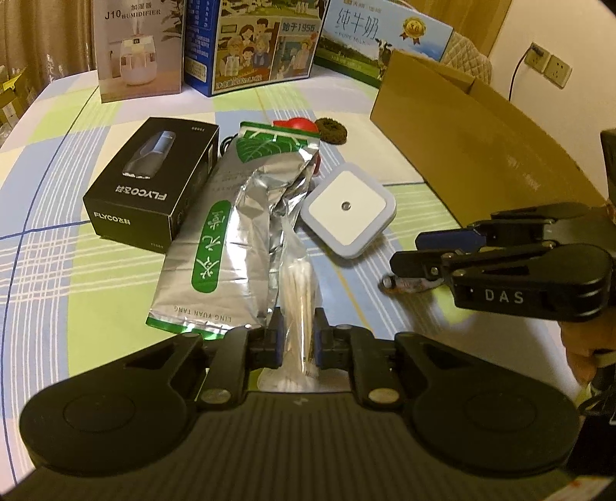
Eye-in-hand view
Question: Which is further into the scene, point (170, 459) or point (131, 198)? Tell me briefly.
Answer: Farther: point (131, 198)

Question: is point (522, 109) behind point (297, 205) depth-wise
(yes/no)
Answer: yes

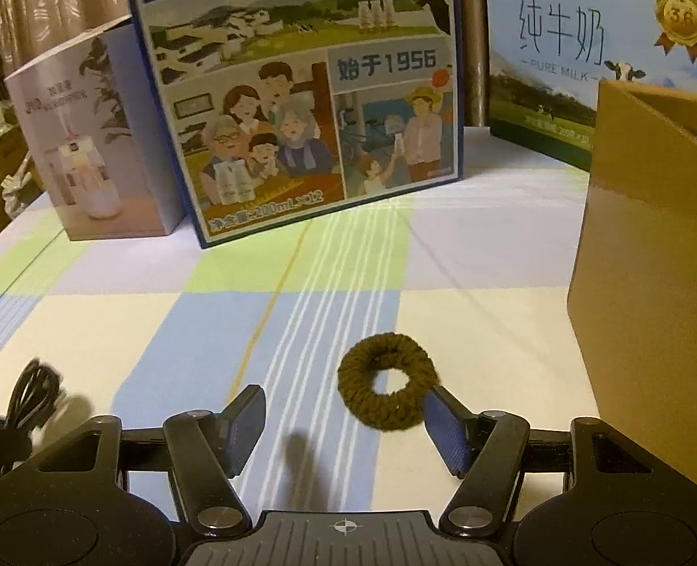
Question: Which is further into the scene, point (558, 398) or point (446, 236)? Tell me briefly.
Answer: Farther: point (446, 236)

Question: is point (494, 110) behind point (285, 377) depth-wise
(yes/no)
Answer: yes

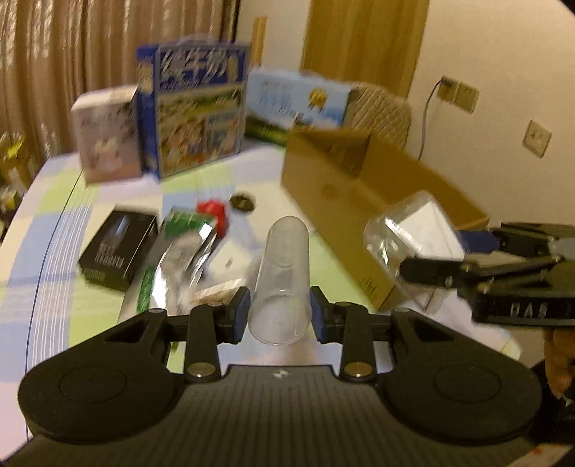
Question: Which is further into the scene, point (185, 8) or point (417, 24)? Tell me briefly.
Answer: Farther: point (185, 8)

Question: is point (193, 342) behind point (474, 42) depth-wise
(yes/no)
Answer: no

